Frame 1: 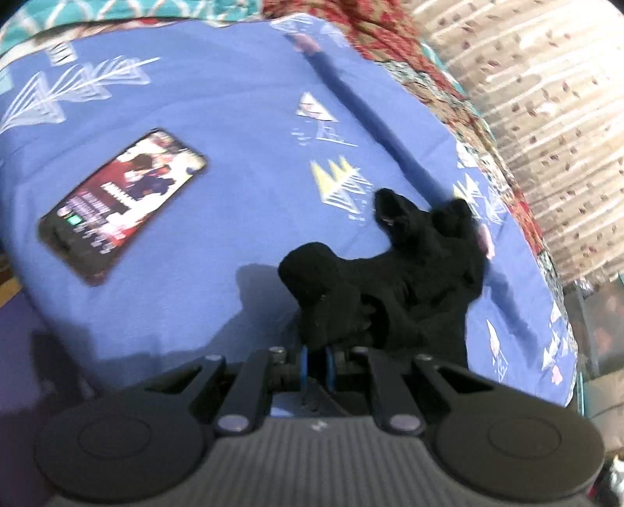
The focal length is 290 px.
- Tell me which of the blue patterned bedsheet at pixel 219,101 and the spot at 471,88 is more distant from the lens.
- the spot at 471,88
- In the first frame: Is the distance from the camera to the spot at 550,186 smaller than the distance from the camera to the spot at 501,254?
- no
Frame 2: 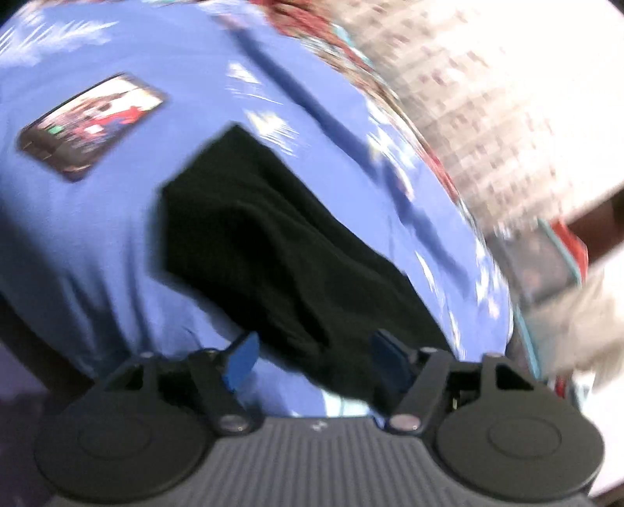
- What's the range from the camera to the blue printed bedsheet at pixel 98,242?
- about 139 millimetres
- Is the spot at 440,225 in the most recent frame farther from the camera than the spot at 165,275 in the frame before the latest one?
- yes
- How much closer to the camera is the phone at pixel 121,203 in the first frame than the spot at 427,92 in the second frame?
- 969 millimetres
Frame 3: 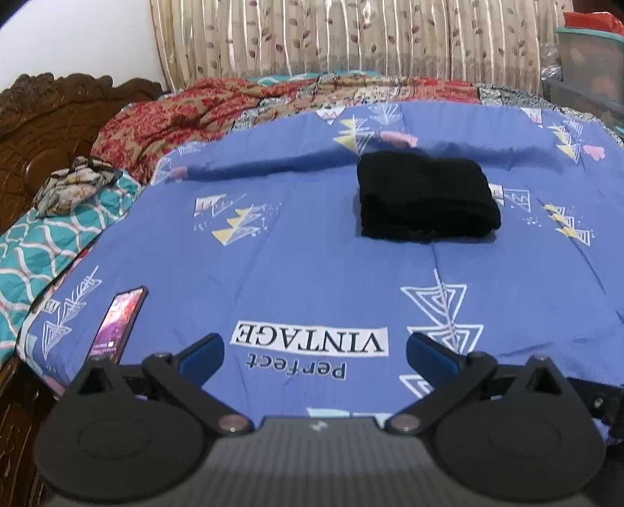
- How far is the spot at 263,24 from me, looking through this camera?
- about 990 millimetres
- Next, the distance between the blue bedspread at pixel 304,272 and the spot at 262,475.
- about 324 millimetres
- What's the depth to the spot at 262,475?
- about 44 millimetres
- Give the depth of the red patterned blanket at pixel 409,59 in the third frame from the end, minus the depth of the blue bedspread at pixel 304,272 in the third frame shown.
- 244 millimetres
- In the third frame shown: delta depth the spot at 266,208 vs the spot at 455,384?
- about 440 millimetres
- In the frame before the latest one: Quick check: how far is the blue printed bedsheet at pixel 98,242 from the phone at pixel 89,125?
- about 108 millimetres
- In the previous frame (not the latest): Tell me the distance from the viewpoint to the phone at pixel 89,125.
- about 154 millimetres
